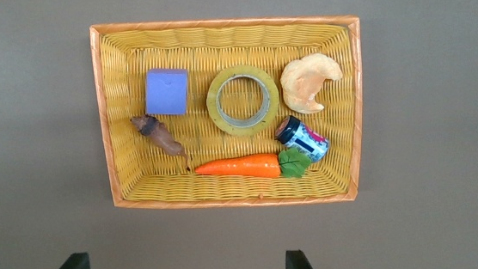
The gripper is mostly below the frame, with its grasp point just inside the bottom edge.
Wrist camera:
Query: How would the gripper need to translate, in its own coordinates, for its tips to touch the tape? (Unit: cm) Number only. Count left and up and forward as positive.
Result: -2.5, 7.3, 36.8
